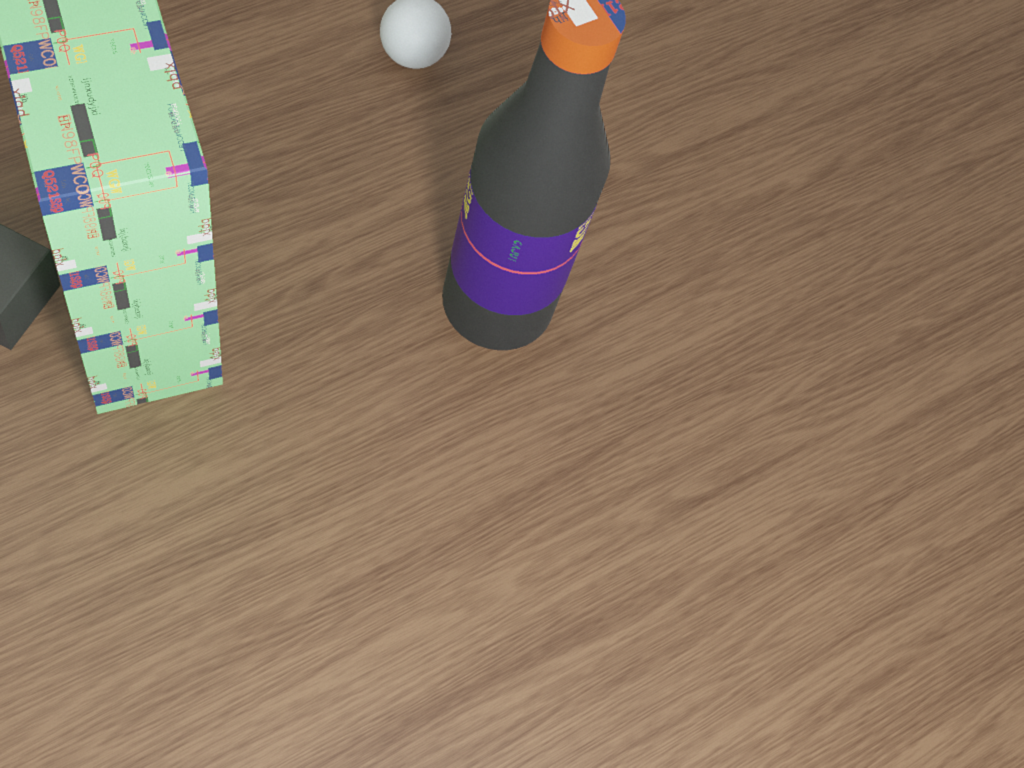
point (x=37, y=0) vs the ball seen at (x=415, y=32) nearer: point (x=37, y=0)
the box seen at (x=118, y=192) depth value (mm): 514
3D dist point (x=166, y=355) to the bottle seen at (x=534, y=183) (mm): 192
viewer distance to point (x=556, y=23) (mm): 527
measured depth of the bottle seen at (x=534, y=183) (mm): 592
point (x=166, y=355) depth estimate (mm): 644
point (x=729, y=440) z distance from camera (mm): 724
